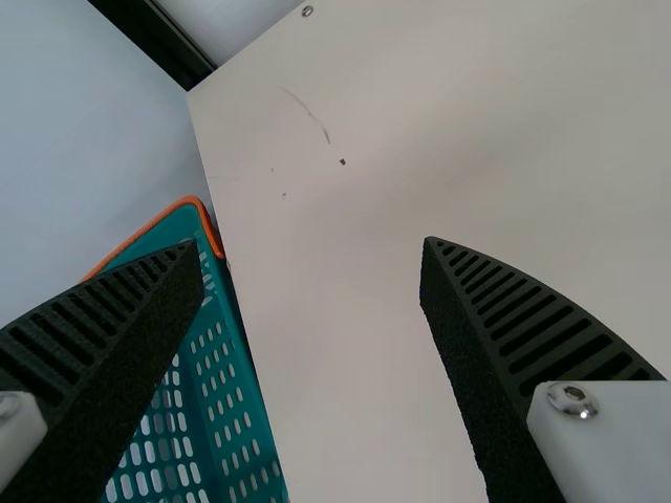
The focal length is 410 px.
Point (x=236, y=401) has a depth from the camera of 14.8 in.
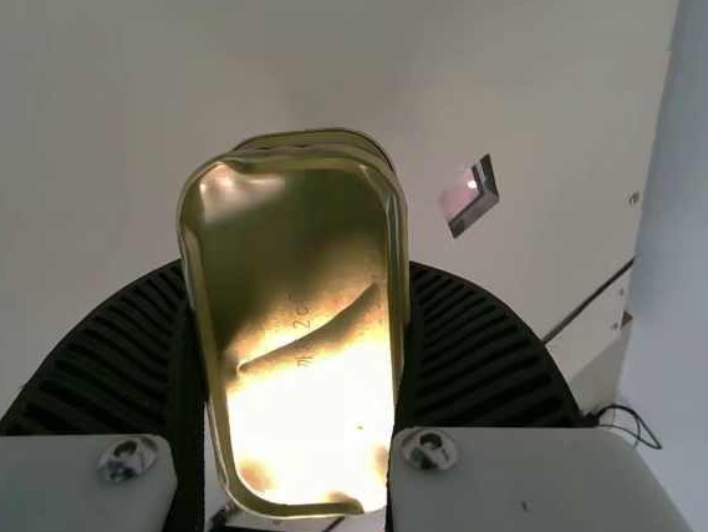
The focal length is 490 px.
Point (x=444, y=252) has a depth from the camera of 16.3 in.
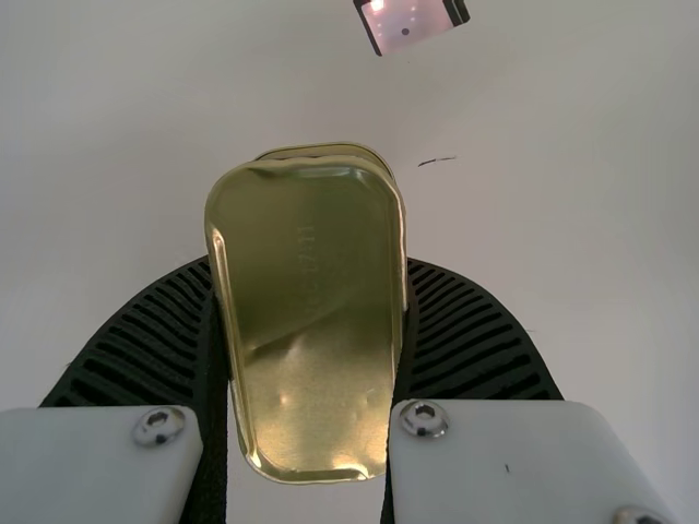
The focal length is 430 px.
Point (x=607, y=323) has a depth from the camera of 9.9 in.
